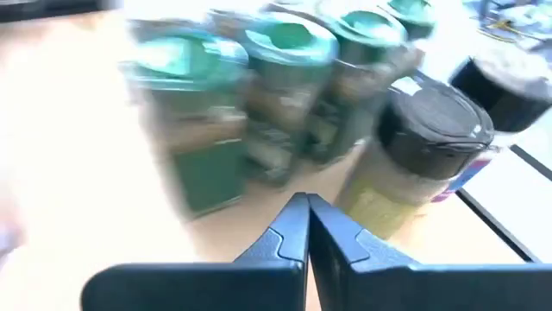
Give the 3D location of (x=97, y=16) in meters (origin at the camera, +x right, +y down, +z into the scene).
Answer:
(-0.267, -0.203, 0.401)

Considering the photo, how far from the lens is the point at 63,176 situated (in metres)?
0.243

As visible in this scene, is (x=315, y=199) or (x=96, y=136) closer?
(x=315, y=199)

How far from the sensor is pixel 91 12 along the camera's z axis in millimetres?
406

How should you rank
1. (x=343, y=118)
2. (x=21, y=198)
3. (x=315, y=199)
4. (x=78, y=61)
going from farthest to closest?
(x=78, y=61) → (x=21, y=198) → (x=343, y=118) → (x=315, y=199)

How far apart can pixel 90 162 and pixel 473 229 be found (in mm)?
324

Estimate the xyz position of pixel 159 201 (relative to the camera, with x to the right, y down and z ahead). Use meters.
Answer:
(-0.104, 0.038, 0.239)

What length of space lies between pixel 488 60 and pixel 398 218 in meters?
0.090

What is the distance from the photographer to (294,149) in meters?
0.176

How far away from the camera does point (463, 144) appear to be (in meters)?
0.107

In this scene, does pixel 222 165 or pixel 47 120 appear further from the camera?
pixel 47 120

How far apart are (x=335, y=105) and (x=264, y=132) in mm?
46

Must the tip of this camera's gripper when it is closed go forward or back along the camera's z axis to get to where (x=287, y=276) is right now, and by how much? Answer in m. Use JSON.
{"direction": "back", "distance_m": 0.074}

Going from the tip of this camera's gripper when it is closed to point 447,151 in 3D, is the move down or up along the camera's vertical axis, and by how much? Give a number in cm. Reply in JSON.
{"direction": "up", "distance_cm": 2.1}

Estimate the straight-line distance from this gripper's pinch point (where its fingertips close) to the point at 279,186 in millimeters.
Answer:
97

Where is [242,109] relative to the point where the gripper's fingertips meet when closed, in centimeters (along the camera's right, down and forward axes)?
(-2.9, -4.2, 2.9)

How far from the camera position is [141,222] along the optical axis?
226mm

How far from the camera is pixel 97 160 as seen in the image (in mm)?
257

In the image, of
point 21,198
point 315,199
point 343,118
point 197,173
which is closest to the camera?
point 315,199

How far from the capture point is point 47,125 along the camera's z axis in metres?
0.275

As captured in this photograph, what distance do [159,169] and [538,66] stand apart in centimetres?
27.4

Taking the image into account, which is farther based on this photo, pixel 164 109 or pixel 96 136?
pixel 96 136

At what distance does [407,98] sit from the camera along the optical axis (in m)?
0.120

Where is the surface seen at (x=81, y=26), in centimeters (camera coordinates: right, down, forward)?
(-27.6, -18.1, 38.2)

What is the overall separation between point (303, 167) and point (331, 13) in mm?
109

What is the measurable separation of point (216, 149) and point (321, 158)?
9.5 centimetres

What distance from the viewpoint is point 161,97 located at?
108mm
